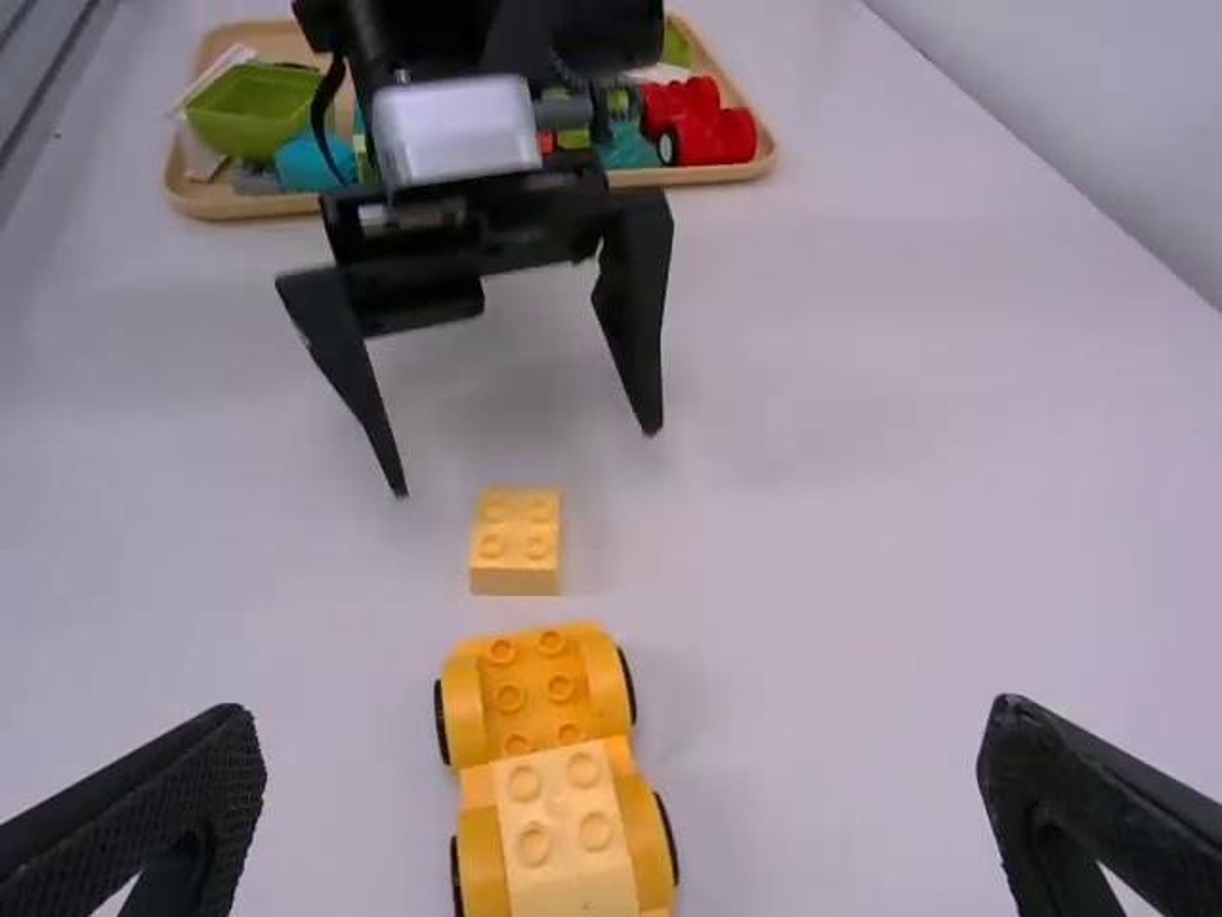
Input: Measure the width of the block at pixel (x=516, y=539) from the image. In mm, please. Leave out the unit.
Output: 32
